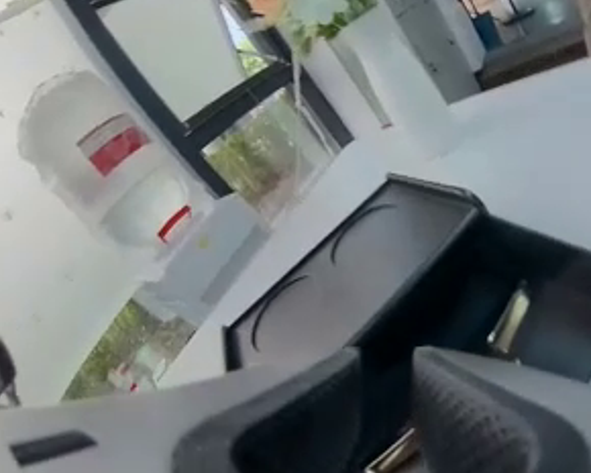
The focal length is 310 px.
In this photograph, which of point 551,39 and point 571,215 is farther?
point 551,39

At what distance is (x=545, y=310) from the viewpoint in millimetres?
162

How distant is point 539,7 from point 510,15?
496 mm

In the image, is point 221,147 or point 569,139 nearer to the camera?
point 569,139

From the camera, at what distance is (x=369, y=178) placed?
557 mm

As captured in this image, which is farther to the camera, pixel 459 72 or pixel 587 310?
pixel 459 72

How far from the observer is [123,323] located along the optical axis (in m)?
1.215

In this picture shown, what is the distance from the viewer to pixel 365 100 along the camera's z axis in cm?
166.7

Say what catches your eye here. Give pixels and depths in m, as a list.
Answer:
- black container [333, 272]: 0.280 m

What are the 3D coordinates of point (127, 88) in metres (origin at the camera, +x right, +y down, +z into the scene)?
(-0.715, -0.570, 1.162)

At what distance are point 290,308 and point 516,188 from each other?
26.7 cm

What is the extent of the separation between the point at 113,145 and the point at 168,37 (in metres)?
1.114

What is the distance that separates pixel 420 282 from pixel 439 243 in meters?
0.032

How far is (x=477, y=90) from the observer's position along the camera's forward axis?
6.050 ft

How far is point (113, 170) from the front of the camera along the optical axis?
0.692 m

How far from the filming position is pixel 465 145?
1.314 feet

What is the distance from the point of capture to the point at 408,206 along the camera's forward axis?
0.868 ft

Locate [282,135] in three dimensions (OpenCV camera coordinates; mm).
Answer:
(-100, -627, 1895)
